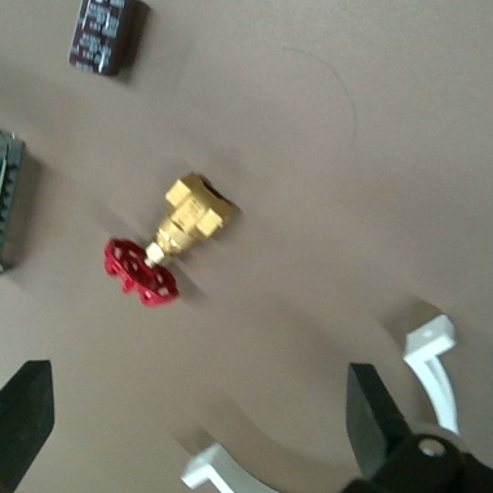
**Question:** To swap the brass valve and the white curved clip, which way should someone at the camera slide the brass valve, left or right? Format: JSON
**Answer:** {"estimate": "right"}

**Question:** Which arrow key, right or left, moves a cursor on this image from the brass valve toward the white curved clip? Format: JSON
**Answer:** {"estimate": "right"}

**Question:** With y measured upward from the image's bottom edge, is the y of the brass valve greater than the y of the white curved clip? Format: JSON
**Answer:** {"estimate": "yes"}

